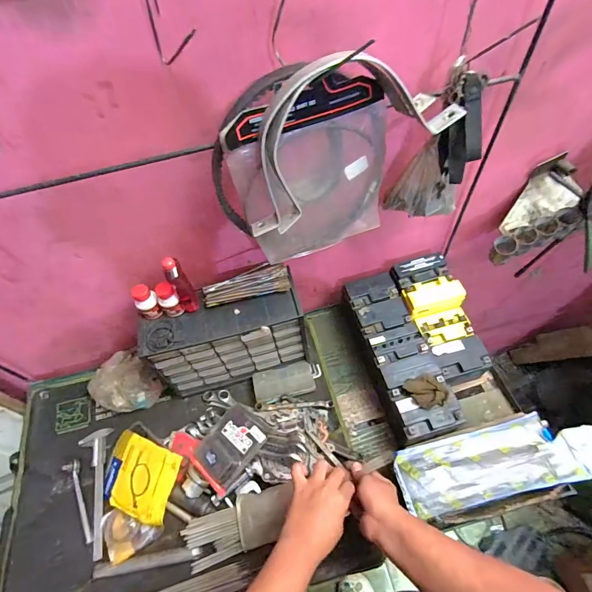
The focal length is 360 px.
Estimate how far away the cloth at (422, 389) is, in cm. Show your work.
Edges: (403, 391), (448, 391)
Actual span: about 8.3 cm
Span in the image = 448 - 403 = 45 px
Depth = focal length * actual span / span in the image = 360 * 8.3 / 45 = 66.4 cm
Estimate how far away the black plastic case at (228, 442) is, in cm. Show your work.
Edges: (258, 416), (210, 476)
Actual span: about 14.9 cm
Span in the image = sqrt((258 - 210)^2 + (476 - 416)^2) = 77 px
Depth = focal length * actual span / span in the image = 360 * 14.9 / 77 = 69.7 cm
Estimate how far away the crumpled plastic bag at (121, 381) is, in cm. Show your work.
Edges: (97, 405), (148, 363)
Actual span: about 14.3 cm
Span in the image = sqrt((148 - 97)^2 + (405 - 363)^2) = 66 px
Depth = focal length * actual span / span in the image = 360 * 14.3 / 66 = 78.0 cm
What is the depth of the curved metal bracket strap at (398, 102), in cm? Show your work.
Edges: (252, 235), (456, 103)
Actual span: about 30.9 cm
Span in the image = sqrt((456 - 252)^2 + (235 - 103)^2) = 243 px
Depth = focal length * actual span / span in the image = 360 * 30.9 / 243 = 45.8 cm
